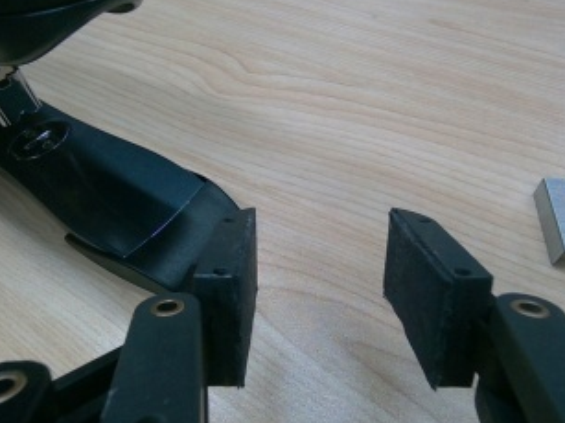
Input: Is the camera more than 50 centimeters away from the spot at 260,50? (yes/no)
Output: No
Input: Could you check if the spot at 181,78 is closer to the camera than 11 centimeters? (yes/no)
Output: No
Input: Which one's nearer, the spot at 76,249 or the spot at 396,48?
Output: The spot at 76,249
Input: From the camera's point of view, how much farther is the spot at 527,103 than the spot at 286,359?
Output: 7.4 centimeters
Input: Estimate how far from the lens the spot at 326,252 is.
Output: 15.2 centimeters
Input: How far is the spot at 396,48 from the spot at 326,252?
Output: 15.6 centimeters
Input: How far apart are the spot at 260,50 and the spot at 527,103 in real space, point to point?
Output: 15.4 centimeters
